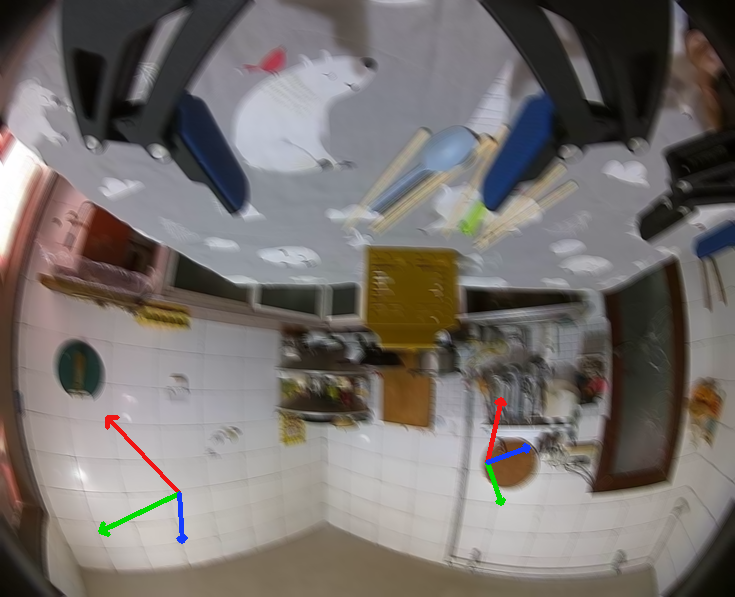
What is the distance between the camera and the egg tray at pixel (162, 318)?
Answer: 48.9 inches
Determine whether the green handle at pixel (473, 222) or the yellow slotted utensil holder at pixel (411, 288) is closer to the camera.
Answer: the green handle
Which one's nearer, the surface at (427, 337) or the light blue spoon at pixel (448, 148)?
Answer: the light blue spoon at pixel (448, 148)
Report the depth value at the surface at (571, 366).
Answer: 53.0 inches
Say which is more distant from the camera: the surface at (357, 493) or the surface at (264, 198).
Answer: the surface at (357, 493)
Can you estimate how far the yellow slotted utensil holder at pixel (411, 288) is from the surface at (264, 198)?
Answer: 10.4 inches
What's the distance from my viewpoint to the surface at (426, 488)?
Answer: 68.2 inches
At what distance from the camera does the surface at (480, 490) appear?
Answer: 58.8 inches
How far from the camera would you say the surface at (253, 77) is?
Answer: 5.7 inches
